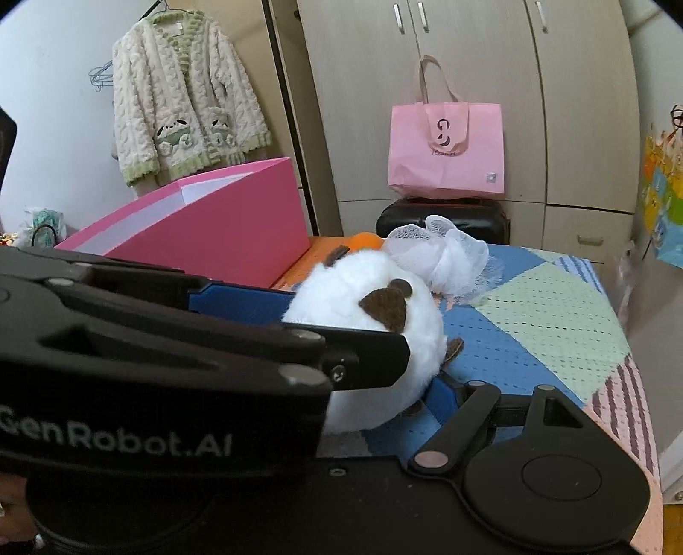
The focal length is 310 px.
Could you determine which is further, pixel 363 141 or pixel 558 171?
pixel 363 141

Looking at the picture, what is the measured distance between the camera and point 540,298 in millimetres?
221

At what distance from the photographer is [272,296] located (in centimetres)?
14.3

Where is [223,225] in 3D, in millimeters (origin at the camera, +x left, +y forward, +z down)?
(90, 240, -57)

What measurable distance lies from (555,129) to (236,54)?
1109mm

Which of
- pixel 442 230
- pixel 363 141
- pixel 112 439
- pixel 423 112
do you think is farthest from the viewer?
pixel 363 141

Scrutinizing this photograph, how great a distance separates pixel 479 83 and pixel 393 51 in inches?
10.52

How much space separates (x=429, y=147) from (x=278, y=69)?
1.484 ft

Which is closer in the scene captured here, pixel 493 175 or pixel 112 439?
pixel 112 439

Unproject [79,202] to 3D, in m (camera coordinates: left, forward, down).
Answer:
(1.173, 1.057, -0.433)

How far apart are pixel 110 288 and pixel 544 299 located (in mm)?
280

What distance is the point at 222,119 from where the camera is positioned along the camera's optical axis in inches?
37.39

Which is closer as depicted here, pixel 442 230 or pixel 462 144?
pixel 442 230

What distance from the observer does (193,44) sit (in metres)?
0.76

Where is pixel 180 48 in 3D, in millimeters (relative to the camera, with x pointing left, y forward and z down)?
(526, 736, -842)

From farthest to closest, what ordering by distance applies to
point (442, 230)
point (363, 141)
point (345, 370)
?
point (363, 141) > point (442, 230) > point (345, 370)

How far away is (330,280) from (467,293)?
0.15 meters

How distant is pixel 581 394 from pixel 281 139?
4.105 ft

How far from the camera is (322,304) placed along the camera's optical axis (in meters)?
0.12

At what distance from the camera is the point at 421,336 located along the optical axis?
0.390ft

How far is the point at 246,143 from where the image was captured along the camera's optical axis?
1.01 meters

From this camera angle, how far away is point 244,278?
0.897ft

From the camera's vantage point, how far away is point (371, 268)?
0.423ft
